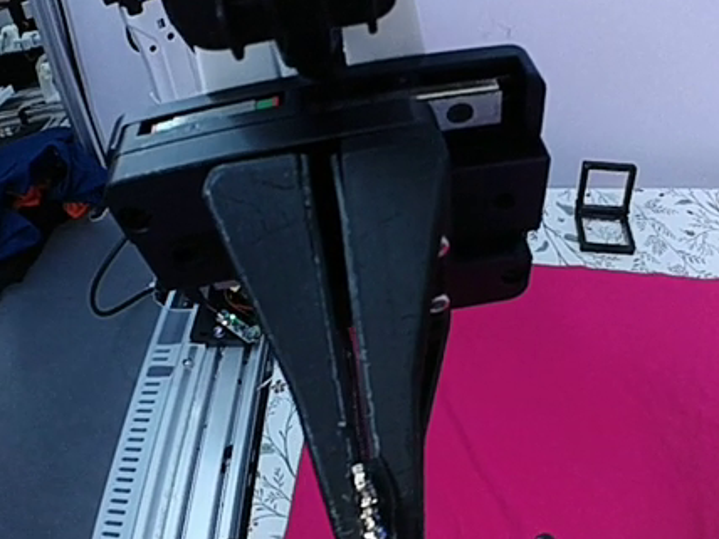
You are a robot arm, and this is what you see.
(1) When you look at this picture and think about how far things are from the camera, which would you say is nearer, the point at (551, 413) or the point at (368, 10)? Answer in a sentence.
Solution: Looking at the point at (551, 413) and the point at (368, 10), the camera sits closer to the point at (368, 10).
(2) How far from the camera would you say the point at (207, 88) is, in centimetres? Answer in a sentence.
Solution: The point at (207, 88) appears at a camera distance of 12.5 centimetres.
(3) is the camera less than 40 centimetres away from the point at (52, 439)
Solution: Nope
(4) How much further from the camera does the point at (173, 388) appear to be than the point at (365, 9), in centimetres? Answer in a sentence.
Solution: In this image, the point at (173, 388) is behind the point at (365, 9) by roughly 46.4 centimetres.
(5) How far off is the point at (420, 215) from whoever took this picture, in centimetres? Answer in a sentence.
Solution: The camera sees the point at (420, 215) at a depth of 10.1 centimetres.
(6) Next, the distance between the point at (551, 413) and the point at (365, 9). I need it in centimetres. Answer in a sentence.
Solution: The actual distance between the point at (551, 413) and the point at (365, 9) is close to 47.5 centimetres.
